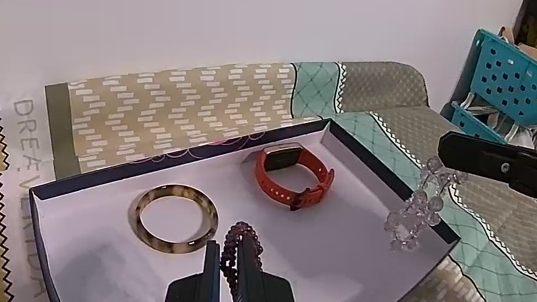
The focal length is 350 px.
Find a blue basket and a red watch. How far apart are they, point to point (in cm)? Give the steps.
Blue basket: at (509, 79), depth ≈ 62.6 cm
Red watch: at (279, 157), depth ≈ 31.8 cm
Offset across the image ≈ 67.9 cm
Depth offset = 62.6 - 31.8 = 30.8 cm
Total distance = √(offset across the image² + depth offset²) = √(67.9² + 30.8²) = 74.6 cm
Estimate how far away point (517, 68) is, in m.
0.59
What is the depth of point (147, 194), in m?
0.26
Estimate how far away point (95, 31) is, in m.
0.30
